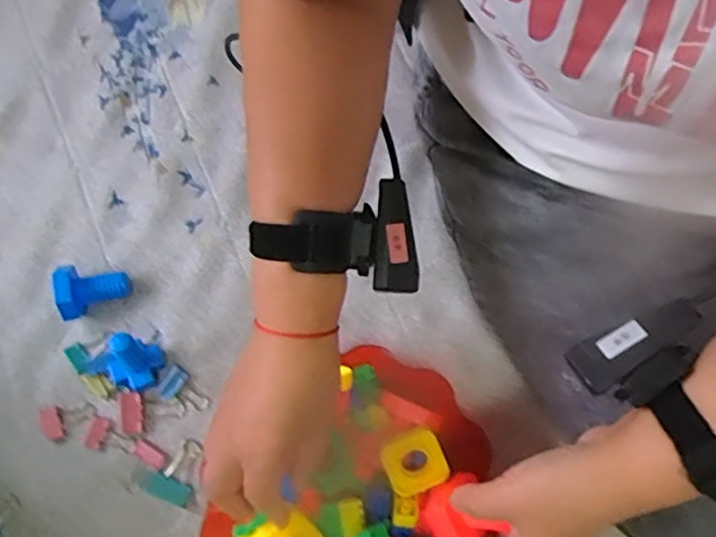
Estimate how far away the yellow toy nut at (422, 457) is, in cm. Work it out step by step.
Edges: (402, 433), (427, 490)
Real size: about 4.5 cm
Apparent size = sqrt((427 - 402)^2 + (490 - 433)^2) = 62 px
Focal length: about 640 px
Depth = focal length * real size / apparent size = 640 * 4.5 / 62 = 46.5 cm
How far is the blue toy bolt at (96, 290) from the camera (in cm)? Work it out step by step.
Edges: (52, 291), (132, 291)
Real size: about 6.6 cm
Apparent size = 132 - 52 = 80 px
Depth = focal length * real size / apparent size = 640 * 6.6 / 80 = 52.8 cm
